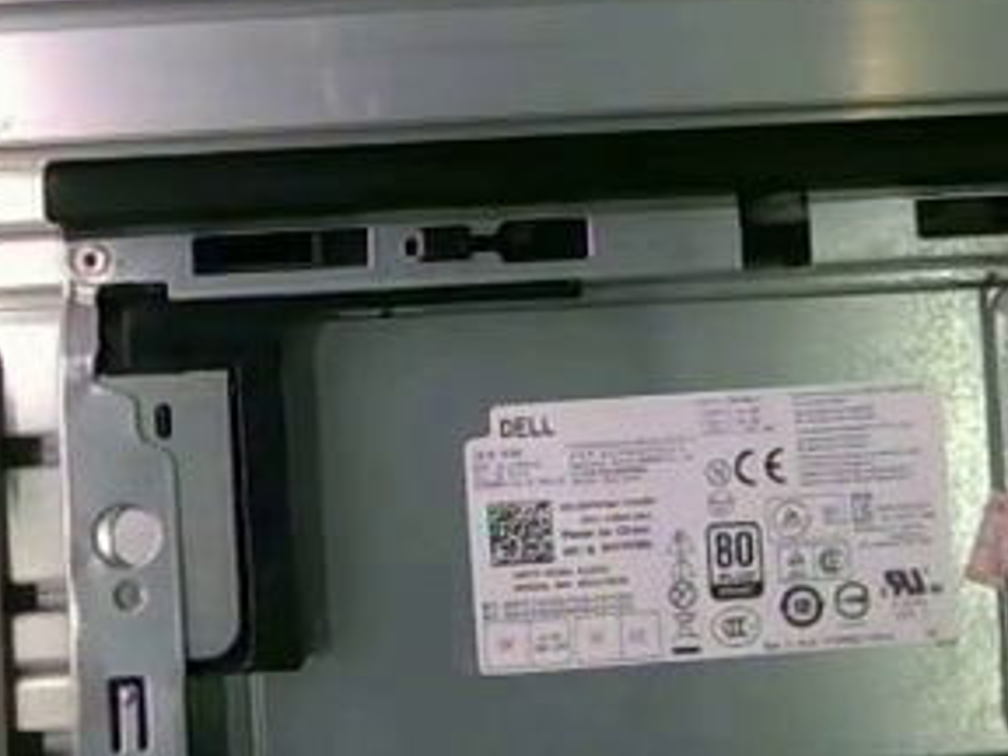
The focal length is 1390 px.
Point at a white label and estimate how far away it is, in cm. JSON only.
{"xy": [694, 523], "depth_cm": 22.1}
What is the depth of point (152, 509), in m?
0.206
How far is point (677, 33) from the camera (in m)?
0.383
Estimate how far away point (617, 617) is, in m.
0.220
